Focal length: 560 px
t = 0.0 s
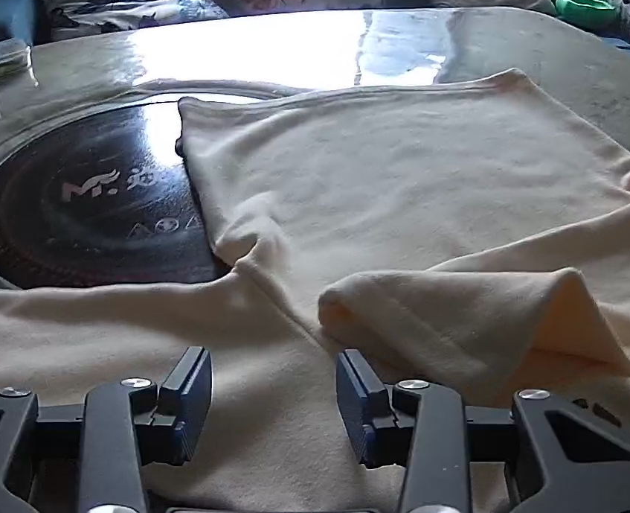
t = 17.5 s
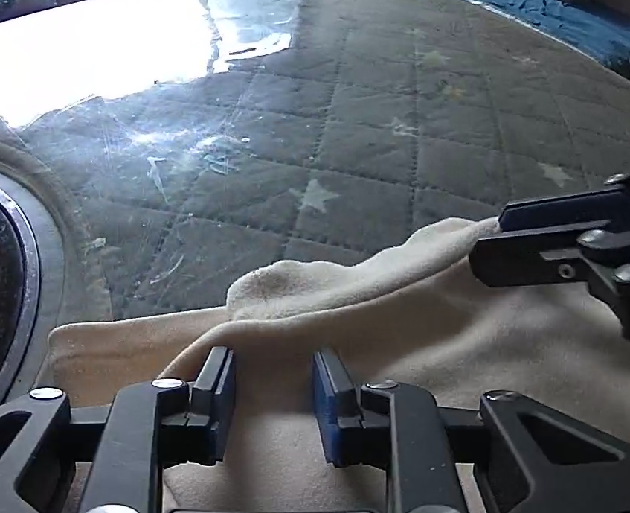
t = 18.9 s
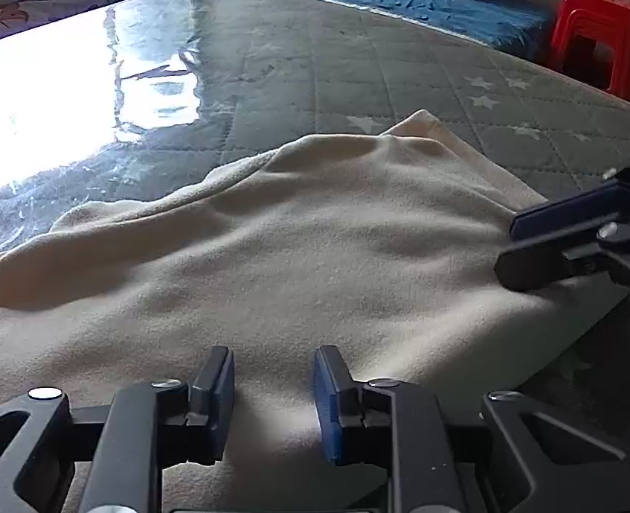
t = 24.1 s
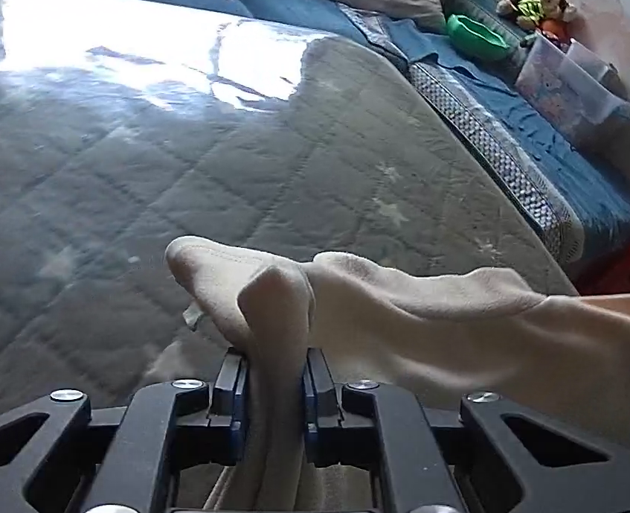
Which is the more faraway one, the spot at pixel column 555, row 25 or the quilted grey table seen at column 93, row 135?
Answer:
spot at pixel column 555, row 25
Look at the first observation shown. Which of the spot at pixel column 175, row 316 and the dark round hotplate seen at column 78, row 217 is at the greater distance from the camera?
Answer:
dark round hotplate seen at column 78, row 217
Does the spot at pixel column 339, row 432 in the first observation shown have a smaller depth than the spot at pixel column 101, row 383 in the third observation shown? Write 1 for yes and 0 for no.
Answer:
0
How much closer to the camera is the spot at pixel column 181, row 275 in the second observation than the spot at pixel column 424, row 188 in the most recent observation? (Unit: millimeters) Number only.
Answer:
224
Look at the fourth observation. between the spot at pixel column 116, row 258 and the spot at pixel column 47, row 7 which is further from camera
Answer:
spot at pixel column 47, row 7
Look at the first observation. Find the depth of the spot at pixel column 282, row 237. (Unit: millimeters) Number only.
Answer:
261
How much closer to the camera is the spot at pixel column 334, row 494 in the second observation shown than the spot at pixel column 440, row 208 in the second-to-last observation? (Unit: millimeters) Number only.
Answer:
80
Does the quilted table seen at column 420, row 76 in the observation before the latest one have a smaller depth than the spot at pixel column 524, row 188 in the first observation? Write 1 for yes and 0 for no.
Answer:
0
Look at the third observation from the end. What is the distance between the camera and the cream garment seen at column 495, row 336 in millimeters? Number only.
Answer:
178
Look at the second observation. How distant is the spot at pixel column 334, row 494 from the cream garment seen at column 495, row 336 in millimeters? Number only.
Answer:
77
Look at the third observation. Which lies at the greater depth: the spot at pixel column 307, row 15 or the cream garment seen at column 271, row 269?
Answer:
spot at pixel column 307, row 15
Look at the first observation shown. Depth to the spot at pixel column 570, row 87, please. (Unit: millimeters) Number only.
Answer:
465
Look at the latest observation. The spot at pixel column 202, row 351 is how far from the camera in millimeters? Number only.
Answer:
245
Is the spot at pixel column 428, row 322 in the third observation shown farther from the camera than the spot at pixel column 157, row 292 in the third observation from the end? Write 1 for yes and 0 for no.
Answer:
0
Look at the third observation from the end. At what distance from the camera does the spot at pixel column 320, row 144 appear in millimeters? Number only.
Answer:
299
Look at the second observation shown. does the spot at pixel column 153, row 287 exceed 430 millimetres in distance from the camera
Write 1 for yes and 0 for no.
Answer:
0
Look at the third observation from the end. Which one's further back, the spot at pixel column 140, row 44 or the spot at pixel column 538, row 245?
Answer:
spot at pixel column 140, row 44
